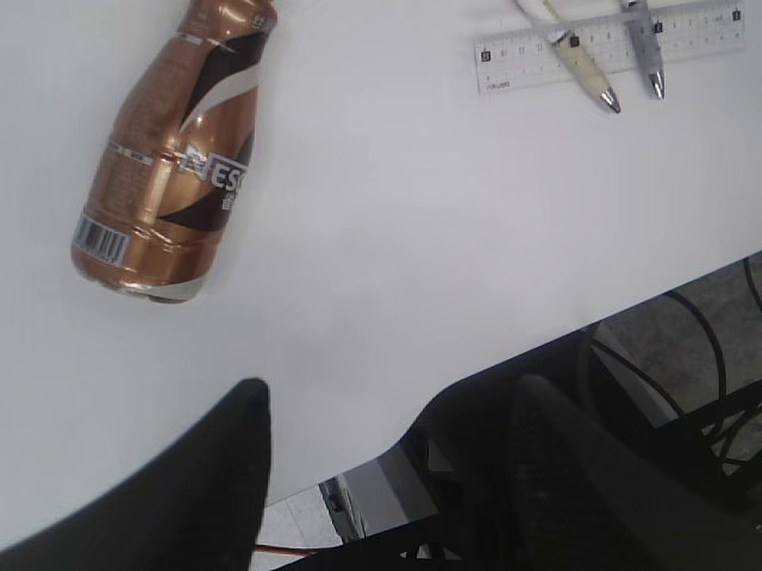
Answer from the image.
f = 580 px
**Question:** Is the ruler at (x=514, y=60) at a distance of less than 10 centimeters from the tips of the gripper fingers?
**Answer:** No.

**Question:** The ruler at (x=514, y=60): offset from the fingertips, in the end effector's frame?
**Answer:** 6.8 centimeters to the right, 6.3 centimeters up and 23.8 centimeters forward.

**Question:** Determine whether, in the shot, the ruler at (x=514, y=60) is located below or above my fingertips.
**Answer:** Above.

